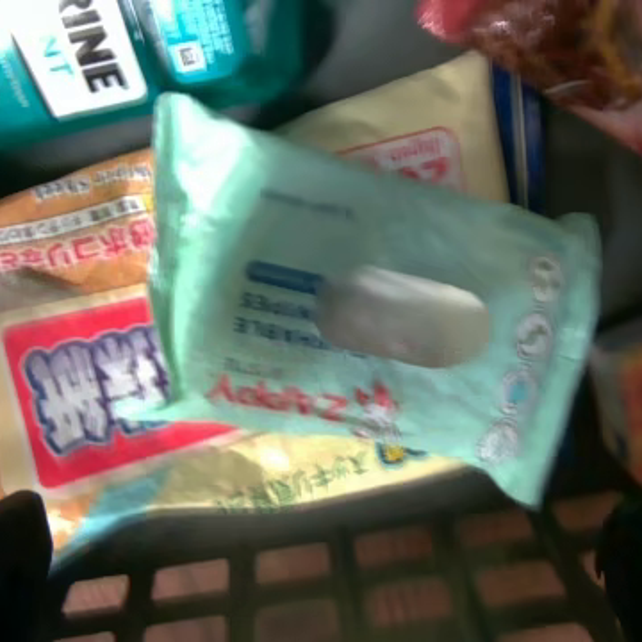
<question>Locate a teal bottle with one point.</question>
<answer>[15, 72]</answer>
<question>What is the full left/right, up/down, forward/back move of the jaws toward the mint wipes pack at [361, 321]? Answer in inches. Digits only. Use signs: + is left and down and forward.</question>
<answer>-0.4, -0.3, 2.4</answer>
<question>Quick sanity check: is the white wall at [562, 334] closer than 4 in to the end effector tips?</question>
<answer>not in frame</answer>
